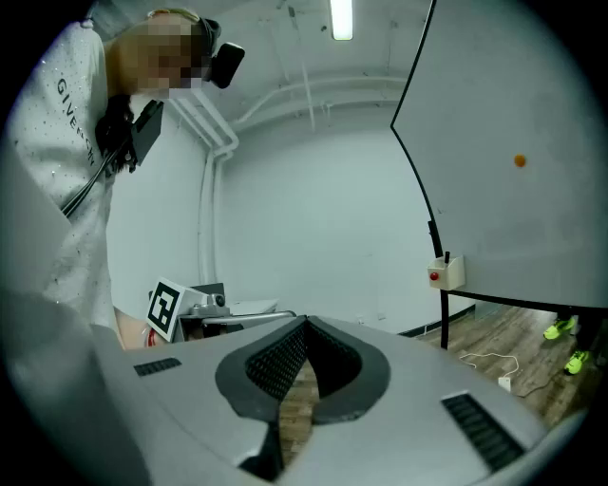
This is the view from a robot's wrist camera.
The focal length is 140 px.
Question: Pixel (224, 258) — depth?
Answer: approx. 1.85 m

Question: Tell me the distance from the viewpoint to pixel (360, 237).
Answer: approx. 1.64 m

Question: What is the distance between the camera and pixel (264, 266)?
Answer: approx. 1.76 m

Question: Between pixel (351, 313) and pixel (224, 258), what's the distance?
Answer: approx. 1.80 m

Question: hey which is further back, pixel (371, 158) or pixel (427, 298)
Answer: pixel (371, 158)

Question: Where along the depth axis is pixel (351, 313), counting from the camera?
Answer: approx. 1.53 m

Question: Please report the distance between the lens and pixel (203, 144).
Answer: approx. 1.70 m

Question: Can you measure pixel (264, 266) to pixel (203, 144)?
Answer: approx. 2.11 m

